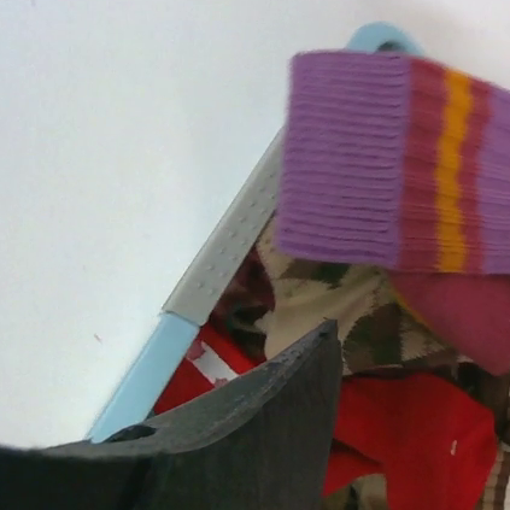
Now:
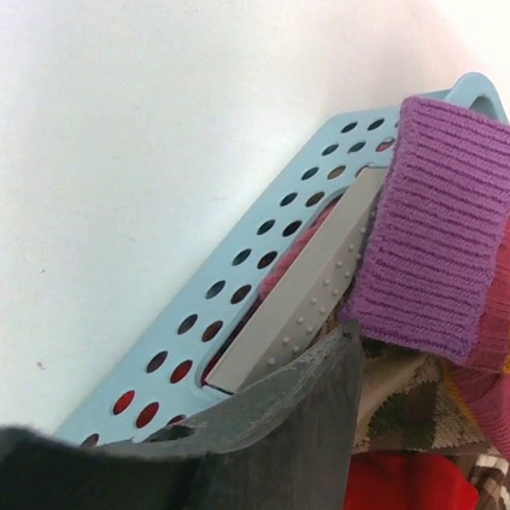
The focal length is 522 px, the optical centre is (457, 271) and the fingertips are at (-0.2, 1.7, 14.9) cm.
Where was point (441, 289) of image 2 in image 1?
[353, 202]
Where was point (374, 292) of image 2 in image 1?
[292, 214]
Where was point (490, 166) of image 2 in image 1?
[376, 89]
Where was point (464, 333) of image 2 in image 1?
[387, 237]
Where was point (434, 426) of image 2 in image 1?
[401, 341]
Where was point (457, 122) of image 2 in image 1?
[338, 60]
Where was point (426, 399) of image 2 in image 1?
[391, 319]
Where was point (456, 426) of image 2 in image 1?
[420, 337]
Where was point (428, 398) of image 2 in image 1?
[393, 317]
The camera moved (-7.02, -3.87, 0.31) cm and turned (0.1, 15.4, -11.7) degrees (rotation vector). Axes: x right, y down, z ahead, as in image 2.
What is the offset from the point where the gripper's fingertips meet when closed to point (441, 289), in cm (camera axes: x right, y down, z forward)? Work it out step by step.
Match in image 1: (353, 202)
Lens distortion: small
Corrected for the turn = (353, 202) rotated by (-0.1, -15.4, 11.7) degrees = (214, 160)
Shift in x = 214 - 441 = -227 px
Pixels from centre = 214 - 457 = -243 px
Depth = (focal length * move right - pixels from centre * move ahead) / shift = (522 * (-7.02) - (-243) * 0.31) / (-227) = (-3664.44 - (-75.33)) / (-227) = -3589.11 / (-227) = 15.8 cm
Right of the camera = (x - centre x) * depth / focal length = (441 - 457) * 15.8 / 522 = -0.5 cm
Down from the camera = (y - centre y) * depth / focal length = (289 - 271) * 15.8 / 522 = 0.5 cm
From the fingertips = (right, down, depth) - fingertips = (-0.5, 0.5, 15.8) - (-0.2, 1.7, 14.9) = (-0.3, -1.2, 0.9) cm
Would closing now pinch that exact spot? maybe
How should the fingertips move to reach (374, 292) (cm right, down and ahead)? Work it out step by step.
Match in image 1: (292, 214)
Lens distortion: small
Corrected for the turn = (292, 214) rotated by (-0.1, -15.4, 11.7) degrees = (138, 155)
Shift in x = 138 - 374 = -236 px
Pixels from centre = 138 - 457 = -319 px
Depth = (focal length * move right - pixels from centre * move ahead) / shift = (522 * (-7.02) - (-319) * 0.31) / (-236) = (-3664.44 - (-98.89)) / (-236) = -3565.55 / (-236) = 15.1 cm
Right of the camera = (x - centre x) * depth / focal length = (374 - 457) * 15.1 / 522 = -2.4 cm
Down from the camera = (y - centre y) * depth / focal length = (292 - 271) * 15.1 / 522 = 0.6 cm
From the fingertips = (right, down, depth) - fingertips = (-2.4, 0.6, 15.1) - (-0.2, 1.7, 14.9) = (-2.2, -1.1, 0.2) cm
Would closing now pinch that exact spot? maybe
